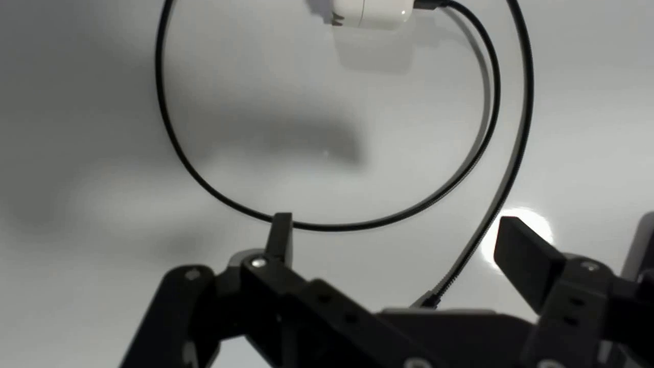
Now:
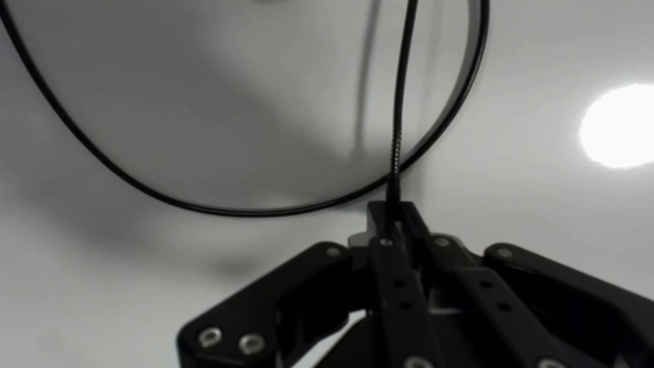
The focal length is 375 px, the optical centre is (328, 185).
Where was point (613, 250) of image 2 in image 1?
hidden
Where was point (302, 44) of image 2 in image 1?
[368, 105]
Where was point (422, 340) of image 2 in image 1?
on the gripper
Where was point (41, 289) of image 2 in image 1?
[49, 261]
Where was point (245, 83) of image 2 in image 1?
[317, 121]
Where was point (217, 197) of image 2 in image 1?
[264, 204]
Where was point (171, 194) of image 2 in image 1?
[224, 194]
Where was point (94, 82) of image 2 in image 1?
[192, 89]
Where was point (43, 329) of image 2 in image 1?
[30, 304]
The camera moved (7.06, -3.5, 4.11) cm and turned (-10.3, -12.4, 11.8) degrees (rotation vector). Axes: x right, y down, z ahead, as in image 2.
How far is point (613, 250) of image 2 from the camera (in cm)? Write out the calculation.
Match in image 1: hidden, so can't triangulate
Estimated depth ≈ 18.6 cm
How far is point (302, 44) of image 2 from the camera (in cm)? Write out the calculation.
Match in image 1: (368, 105)
Lens distortion: small
Corrected for the turn = (368, 105) rotated by (10.3, 12.4, -11.8) degrees = (431, 9)
Shift in x = 431 - 302 = 129 px
Pixels from centre = 431 - 328 = 103 px
Depth = (focal length · move right - pixels from centre · move ahead) / shift = (375 · 7.06 - 103 · 4.11) / 129 = (2647.5 - 423.33) / 129 = 2224.17 / 129 = 17.2 cm
